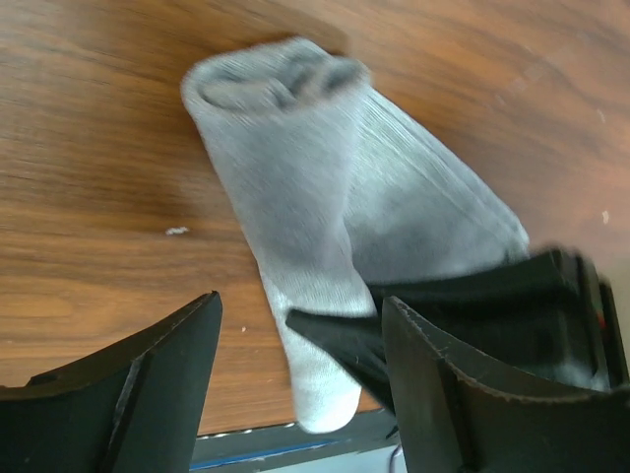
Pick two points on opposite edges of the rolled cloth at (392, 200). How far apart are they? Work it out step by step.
Physical size ≈ 11.1 cm
Edge pixels: (252, 251), (473, 172)
Apparent size = √((473 - 252)² + (251 - 172)²) = 235 px
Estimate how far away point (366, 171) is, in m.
0.166
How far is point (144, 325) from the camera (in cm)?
19.7
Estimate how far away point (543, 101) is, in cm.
16.8
